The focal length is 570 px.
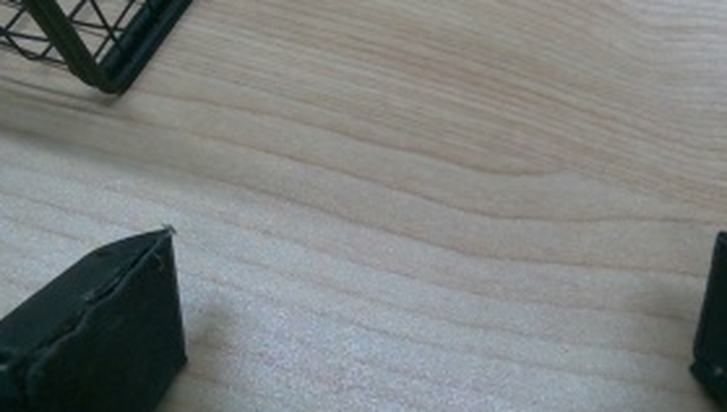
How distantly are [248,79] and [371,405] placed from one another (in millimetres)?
75

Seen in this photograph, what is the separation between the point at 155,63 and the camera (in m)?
0.130

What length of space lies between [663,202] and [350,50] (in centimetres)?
7.4

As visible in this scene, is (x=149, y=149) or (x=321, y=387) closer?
(x=321, y=387)

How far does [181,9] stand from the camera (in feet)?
0.448

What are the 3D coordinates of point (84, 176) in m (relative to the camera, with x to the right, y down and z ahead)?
(-0.056, -0.006, 0.117)

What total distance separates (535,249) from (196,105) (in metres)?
0.077

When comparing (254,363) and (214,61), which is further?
(214,61)

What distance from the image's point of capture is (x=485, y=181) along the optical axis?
11.2 centimetres

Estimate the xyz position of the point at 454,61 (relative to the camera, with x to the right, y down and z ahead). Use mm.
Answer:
(21, -32, 127)

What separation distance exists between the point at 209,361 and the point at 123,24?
84 millimetres

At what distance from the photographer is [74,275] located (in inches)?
2.79

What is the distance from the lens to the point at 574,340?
0.096m

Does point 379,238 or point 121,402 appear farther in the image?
point 379,238

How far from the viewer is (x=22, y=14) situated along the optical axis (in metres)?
0.139

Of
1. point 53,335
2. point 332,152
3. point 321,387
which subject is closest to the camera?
point 53,335

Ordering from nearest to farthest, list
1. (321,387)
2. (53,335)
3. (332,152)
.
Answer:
(53,335) < (321,387) < (332,152)

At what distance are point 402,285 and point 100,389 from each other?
5.3 cm

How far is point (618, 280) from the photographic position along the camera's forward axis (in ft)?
0.330

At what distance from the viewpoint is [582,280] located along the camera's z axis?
10.1cm

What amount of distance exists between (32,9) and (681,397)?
0.423 feet

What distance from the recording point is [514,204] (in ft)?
0.358

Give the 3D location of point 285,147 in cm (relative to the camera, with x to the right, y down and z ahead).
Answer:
(-1.6, -1.2, 11.8)
